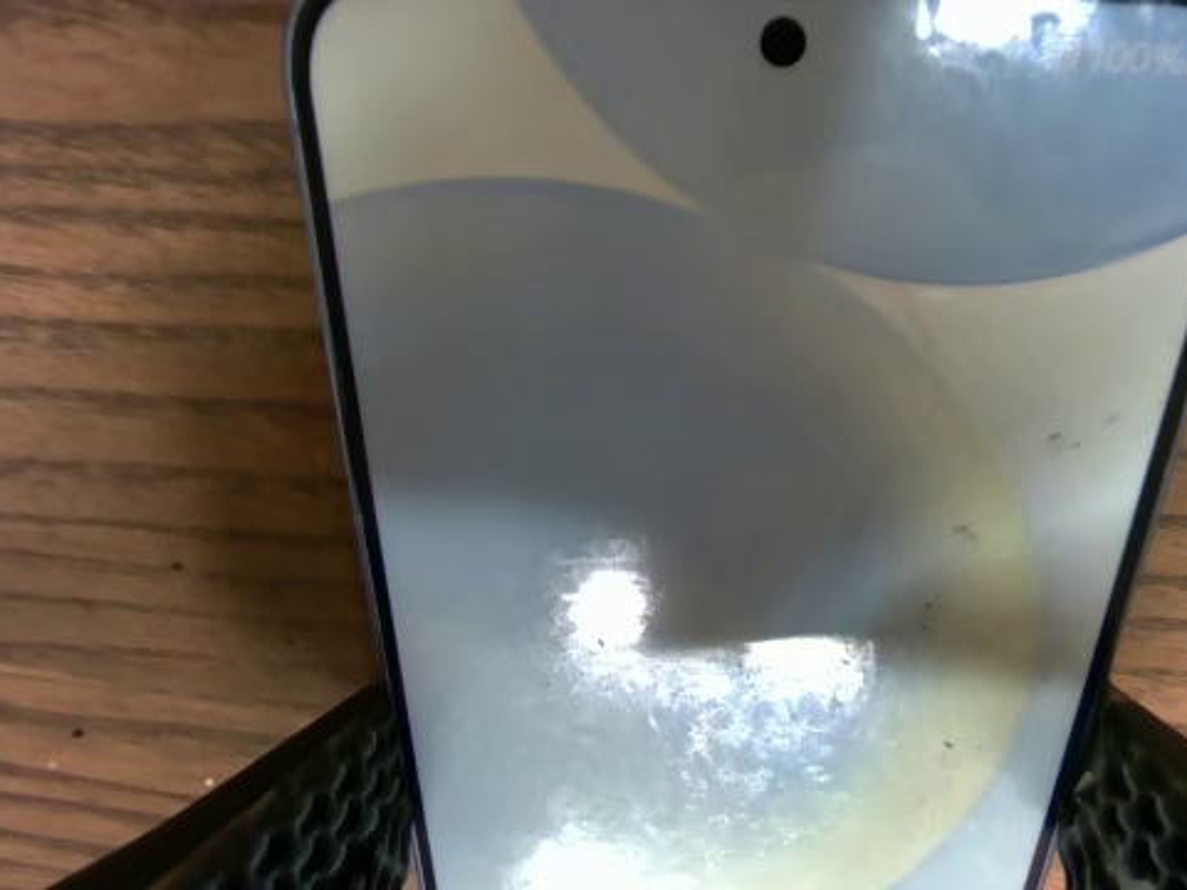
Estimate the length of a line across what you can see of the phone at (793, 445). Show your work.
True size: about 7.3 cm
Edge pixels: (344, 445), (1173, 445)
Size in the image = 1173 - 344 = 829 px
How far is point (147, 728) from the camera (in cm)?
9.8
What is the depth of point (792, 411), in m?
0.068
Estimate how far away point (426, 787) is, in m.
0.089
